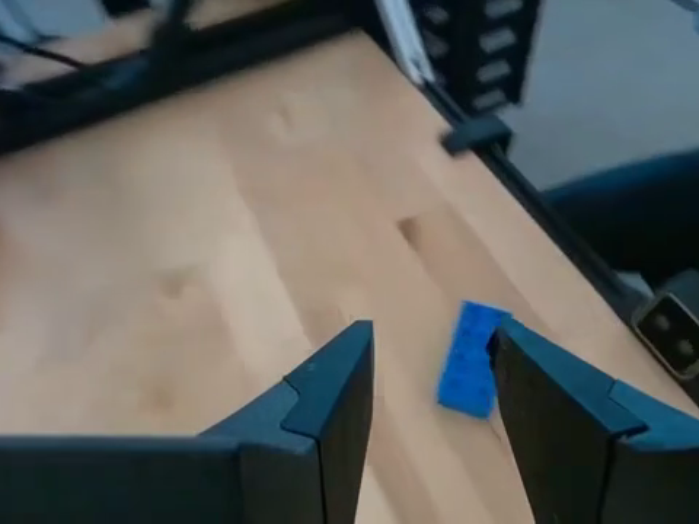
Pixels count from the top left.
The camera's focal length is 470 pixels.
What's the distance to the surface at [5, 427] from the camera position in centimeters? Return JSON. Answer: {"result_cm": 30.8}
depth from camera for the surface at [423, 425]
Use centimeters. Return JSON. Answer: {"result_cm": 27.2}
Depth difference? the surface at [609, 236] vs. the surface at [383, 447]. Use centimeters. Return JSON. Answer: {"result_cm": 6.4}
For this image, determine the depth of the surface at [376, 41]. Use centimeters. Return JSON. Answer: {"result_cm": 48.9}
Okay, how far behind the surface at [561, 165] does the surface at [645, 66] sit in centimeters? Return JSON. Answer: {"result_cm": 21.4}
